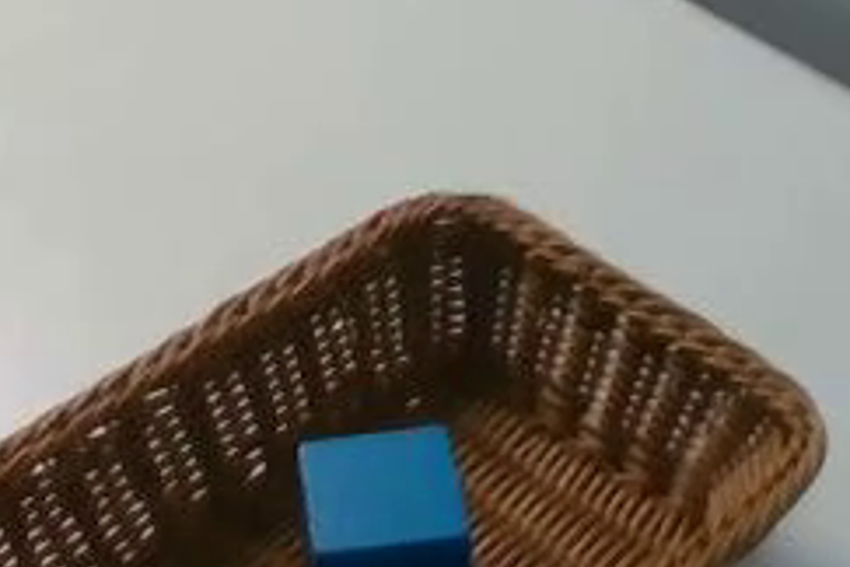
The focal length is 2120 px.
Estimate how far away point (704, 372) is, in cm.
73.9
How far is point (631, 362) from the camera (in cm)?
76.2
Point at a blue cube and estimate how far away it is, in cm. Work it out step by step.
Pixel: (390, 526)
Endpoints: (313, 554), (469, 536)
Apparent span = √((469 - 313)² + (554 - 536)²) = 157 px
True span ≈ 4.9 cm
Distance from the camera = focal length × true span / apparent span = 2120 × 4.9 / 157 = 66.2 cm
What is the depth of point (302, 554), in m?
0.739
